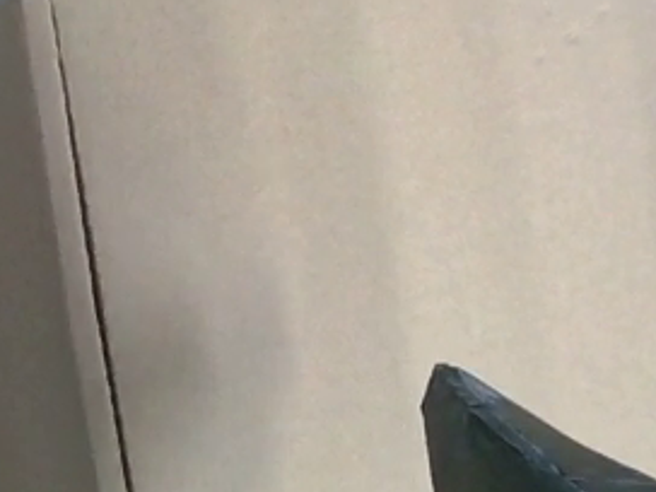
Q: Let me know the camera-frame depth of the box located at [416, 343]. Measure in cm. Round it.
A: approximately 21 cm
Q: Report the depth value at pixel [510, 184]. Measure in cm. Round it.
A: approximately 23 cm
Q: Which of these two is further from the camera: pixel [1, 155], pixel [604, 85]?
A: pixel [604, 85]
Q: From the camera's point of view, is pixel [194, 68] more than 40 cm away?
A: no
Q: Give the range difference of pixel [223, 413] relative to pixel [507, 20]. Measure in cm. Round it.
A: approximately -6 cm
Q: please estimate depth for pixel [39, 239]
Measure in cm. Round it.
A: approximately 16 cm
